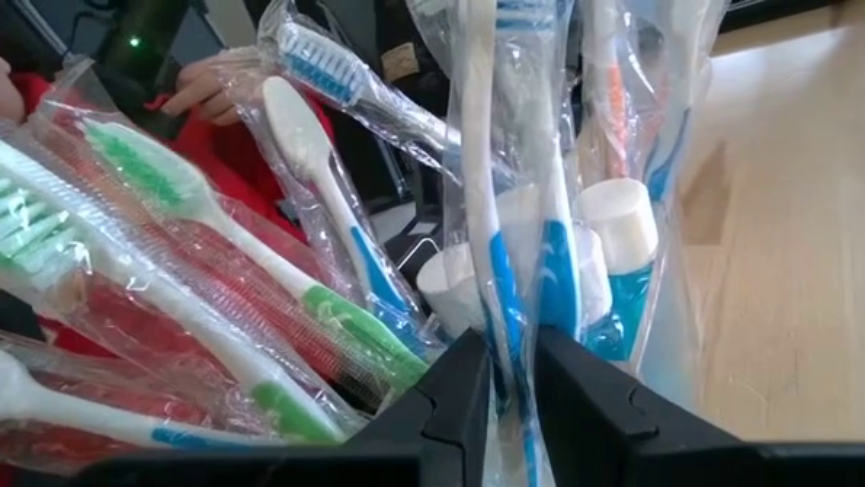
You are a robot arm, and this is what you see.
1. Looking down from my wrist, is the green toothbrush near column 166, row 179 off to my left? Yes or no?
Yes.
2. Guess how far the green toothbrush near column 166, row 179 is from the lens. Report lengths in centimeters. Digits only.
10.0
